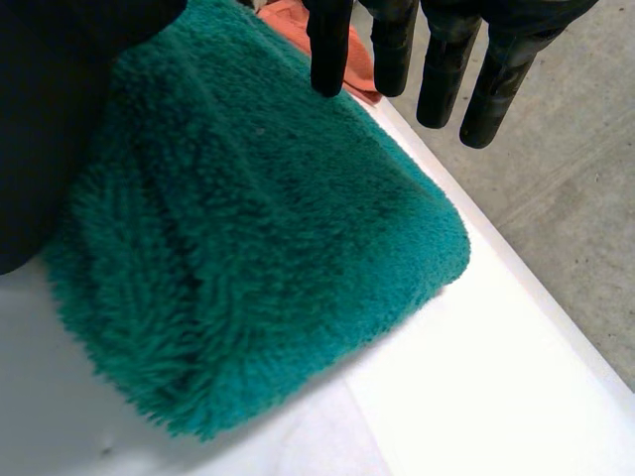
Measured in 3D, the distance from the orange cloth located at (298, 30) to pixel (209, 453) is 420 millimeters.
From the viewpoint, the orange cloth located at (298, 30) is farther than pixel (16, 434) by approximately 346 millimeters.
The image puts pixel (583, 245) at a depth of 545 millimeters.
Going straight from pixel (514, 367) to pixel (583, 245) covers 398 millimeters.
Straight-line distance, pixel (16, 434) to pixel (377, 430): 98 millimeters.
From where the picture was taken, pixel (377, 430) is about 126 millimeters away.
